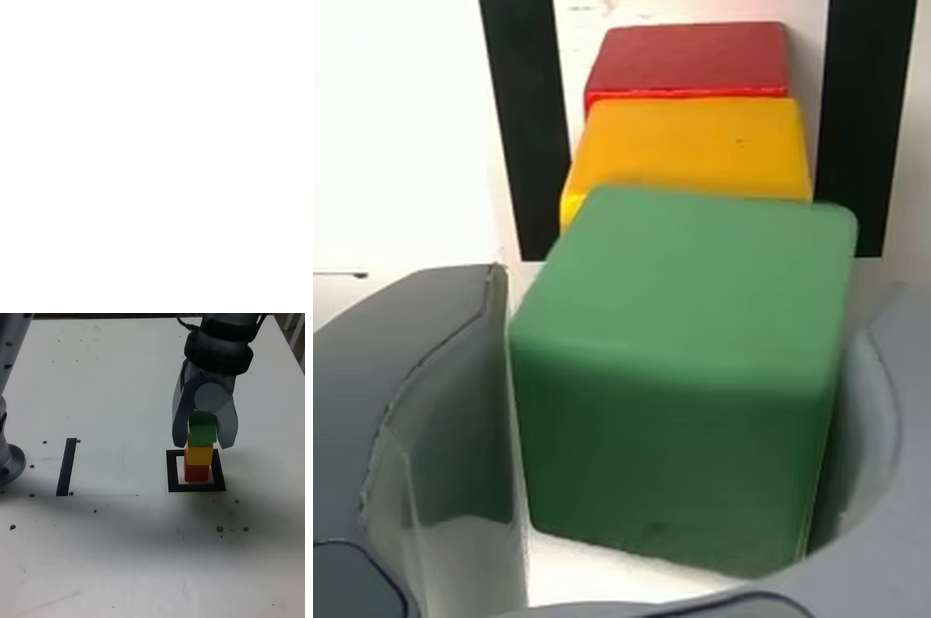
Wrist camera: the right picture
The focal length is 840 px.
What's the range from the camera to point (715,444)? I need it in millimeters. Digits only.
101

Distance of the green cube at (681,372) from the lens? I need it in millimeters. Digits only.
98

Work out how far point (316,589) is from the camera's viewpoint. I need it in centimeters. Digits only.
6.7

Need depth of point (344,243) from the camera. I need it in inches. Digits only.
9.7

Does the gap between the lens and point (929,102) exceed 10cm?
yes

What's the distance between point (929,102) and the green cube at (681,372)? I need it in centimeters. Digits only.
13.8

